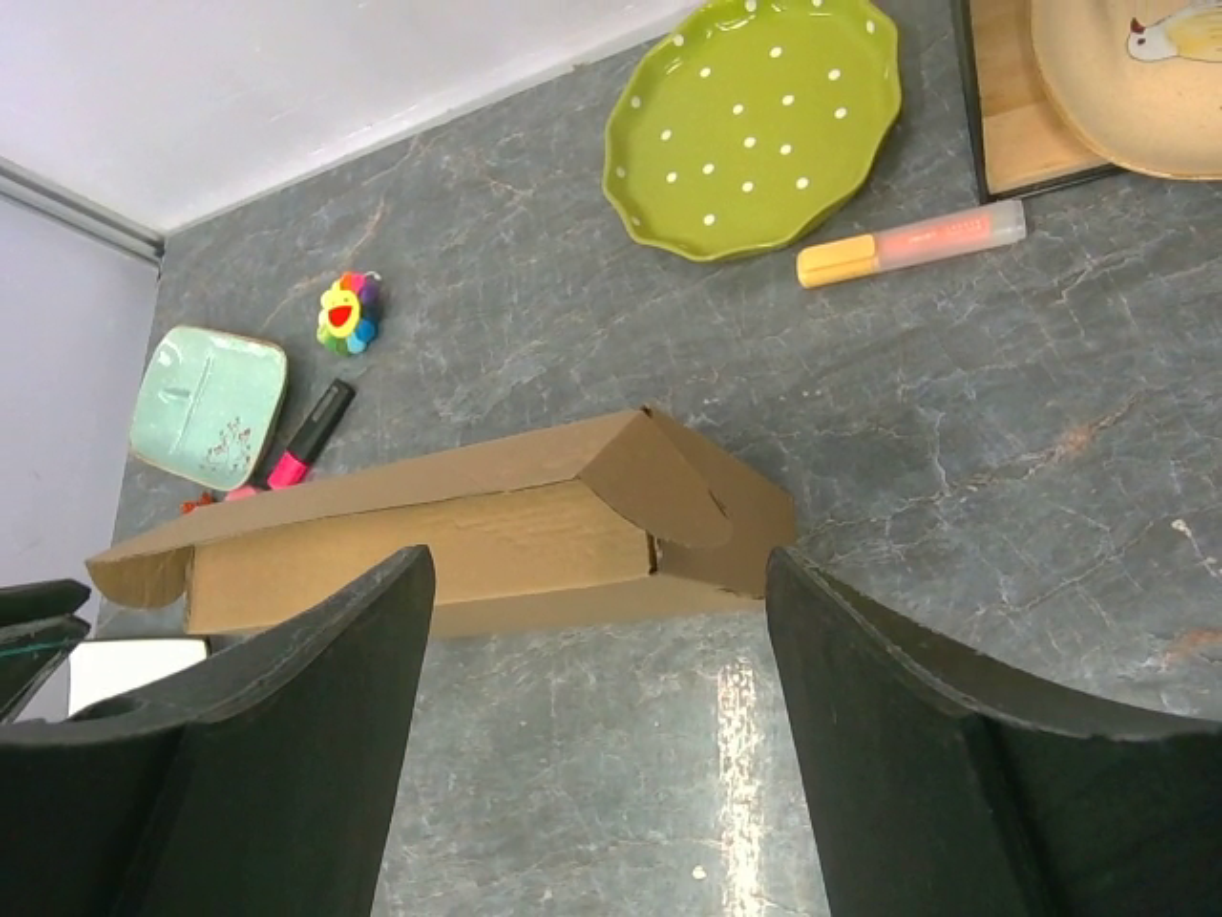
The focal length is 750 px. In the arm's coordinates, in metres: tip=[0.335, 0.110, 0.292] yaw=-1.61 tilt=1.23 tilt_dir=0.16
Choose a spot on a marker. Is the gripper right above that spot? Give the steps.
Marker: pixel (913, 243)
Spot straight below the gripper: (869, 643)
Offset right in the image ≈ 0.050 m
Offset up in the image ≈ 0.207 m
Image right, in the arm's axes = (cos(yaw), sin(yaw)) = (cos(-1.61), sin(-1.61)) = (-0.039, -0.999)
Image up, in the arm's axes = (-sin(yaw), cos(yaw)) = (0.999, -0.039)
Move = offset right × image right + offset up × image up = 0.050 × (-0.039, -0.999) + 0.207 × (0.999, -0.039) = (0.205, -0.058) m
Target = tip + move = (0.335, 0.110) + (0.205, -0.058) = (0.540, 0.052) m
Length of the move = √(0.205² + (-0.058)²) = 0.213 m
Lined up (within 0.02 m)? 0.213 ≥ 0.02, so no
